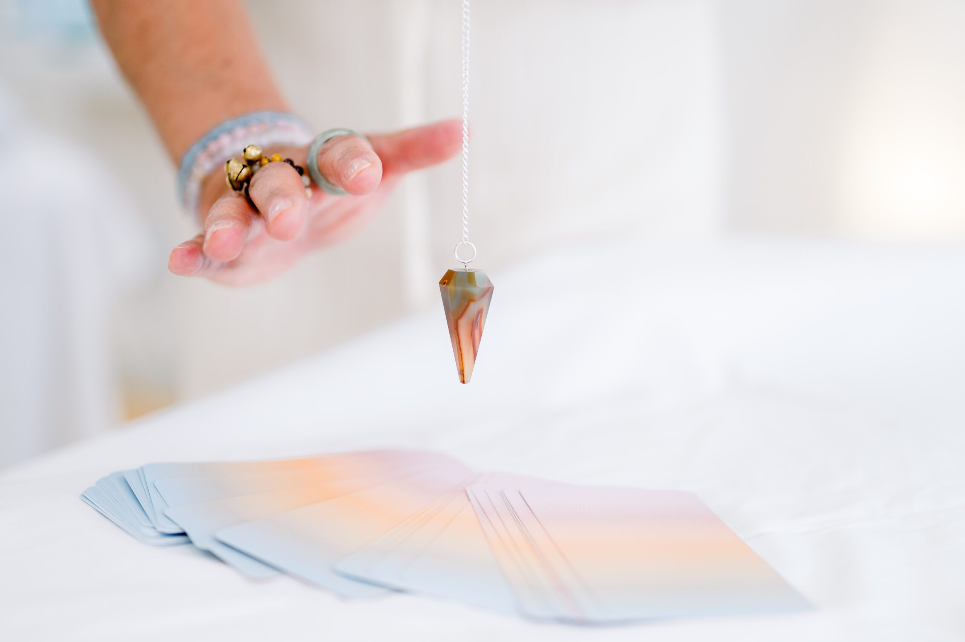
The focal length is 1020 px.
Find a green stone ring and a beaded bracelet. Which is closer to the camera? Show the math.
Green stone ring: pixel (314, 158), depth ≈ 39.7 cm
Beaded bracelet: pixel (235, 140), depth ≈ 46.3 cm
Comparison: 39.7 < 46.3
Closer: green stone ring
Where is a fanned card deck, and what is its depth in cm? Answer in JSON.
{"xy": [452, 538], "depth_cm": 30.5}
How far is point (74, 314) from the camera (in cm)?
63.6
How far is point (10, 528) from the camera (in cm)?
30.4
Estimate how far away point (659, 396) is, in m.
0.447
